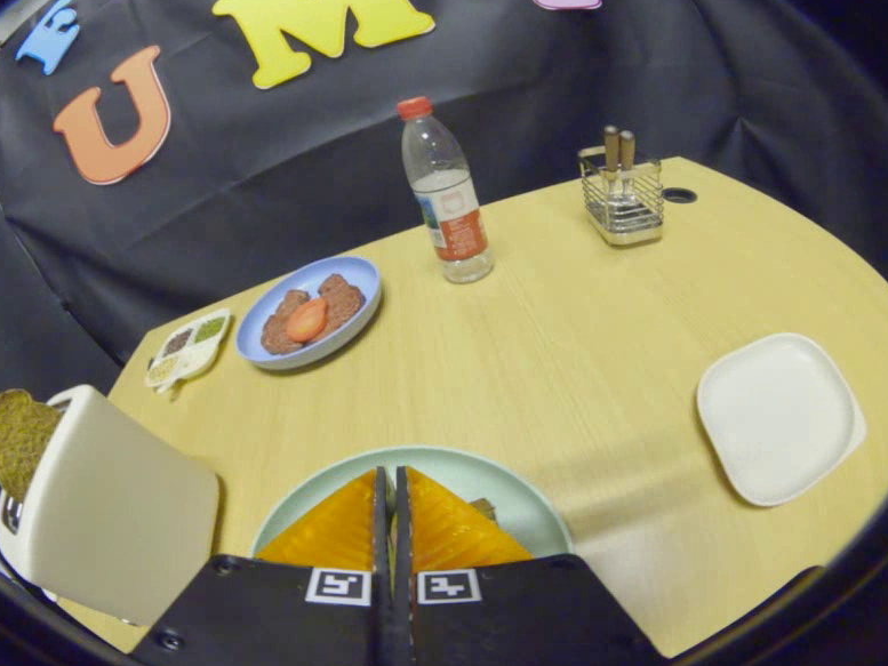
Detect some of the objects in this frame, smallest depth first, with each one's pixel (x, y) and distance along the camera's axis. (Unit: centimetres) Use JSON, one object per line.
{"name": "light green plate", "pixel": [521, 511], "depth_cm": 17.9}
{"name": "clear plastic bottle", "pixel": [436, 167], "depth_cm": 33.3}
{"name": "metal wire basket", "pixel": [625, 208], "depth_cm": 36.3}
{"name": "tomato slice", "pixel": [306, 321], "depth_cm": 42.5}
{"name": "brown meat patty", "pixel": [274, 339], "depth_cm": 43.5}
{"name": "brown meat patty", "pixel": [344, 299], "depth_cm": 44.9}
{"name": "blue plate", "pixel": [360, 272], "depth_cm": 48.7}

